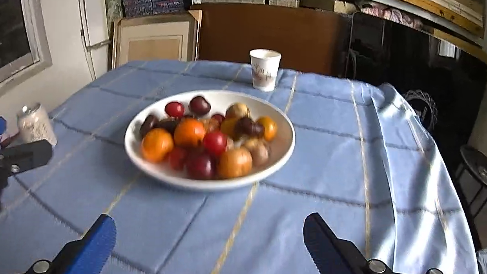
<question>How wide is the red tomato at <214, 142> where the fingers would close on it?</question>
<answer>3.0 cm, roughly.</answer>
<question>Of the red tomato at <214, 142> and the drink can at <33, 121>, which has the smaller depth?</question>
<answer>the red tomato</answer>
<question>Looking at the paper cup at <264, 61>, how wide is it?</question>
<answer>Probably around 6.0 cm.</answer>
